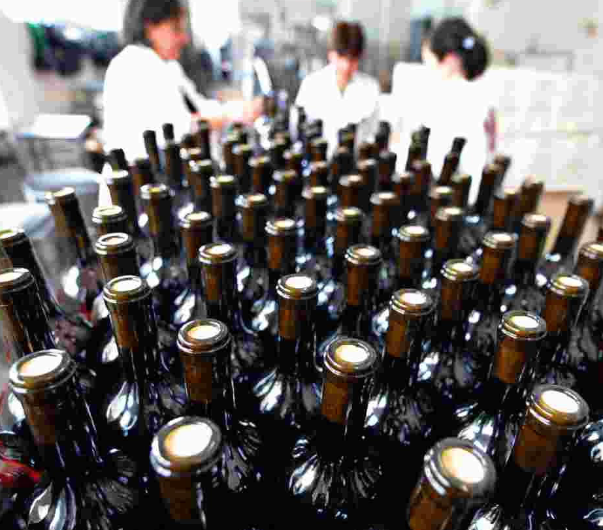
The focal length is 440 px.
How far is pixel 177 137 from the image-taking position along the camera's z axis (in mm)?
1388

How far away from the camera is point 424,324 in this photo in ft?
1.37

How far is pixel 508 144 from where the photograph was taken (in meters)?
2.98

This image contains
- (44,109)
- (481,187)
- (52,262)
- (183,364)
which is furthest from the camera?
(44,109)

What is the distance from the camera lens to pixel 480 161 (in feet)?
4.95

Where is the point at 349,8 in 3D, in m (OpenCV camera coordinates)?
(0.51, -2.77, 4.78)

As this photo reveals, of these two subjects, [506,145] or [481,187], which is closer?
[481,187]

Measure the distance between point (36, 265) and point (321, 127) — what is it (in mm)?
873

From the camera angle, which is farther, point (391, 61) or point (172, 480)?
point (391, 61)

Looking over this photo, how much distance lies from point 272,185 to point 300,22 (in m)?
2.94

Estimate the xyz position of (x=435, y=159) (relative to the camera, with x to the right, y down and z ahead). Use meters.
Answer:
(0.43, -0.34, 1.40)

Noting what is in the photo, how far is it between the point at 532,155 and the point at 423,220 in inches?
105

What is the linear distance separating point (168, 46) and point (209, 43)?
10.2 feet

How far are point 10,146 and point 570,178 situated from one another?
4026 millimetres

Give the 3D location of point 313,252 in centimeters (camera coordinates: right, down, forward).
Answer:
(2, -2, 73)

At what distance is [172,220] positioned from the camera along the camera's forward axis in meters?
0.66

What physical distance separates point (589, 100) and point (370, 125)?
1.98 meters

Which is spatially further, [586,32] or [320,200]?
[586,32]

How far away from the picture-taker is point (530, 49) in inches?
143

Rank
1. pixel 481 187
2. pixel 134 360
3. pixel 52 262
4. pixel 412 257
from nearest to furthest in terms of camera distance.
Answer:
pixel 134 360, pixel 412 257, pixel 481 187, pixel 52 262

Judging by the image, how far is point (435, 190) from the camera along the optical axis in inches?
30.8

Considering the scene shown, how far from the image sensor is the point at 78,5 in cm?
409

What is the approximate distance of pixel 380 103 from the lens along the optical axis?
2.03 metres
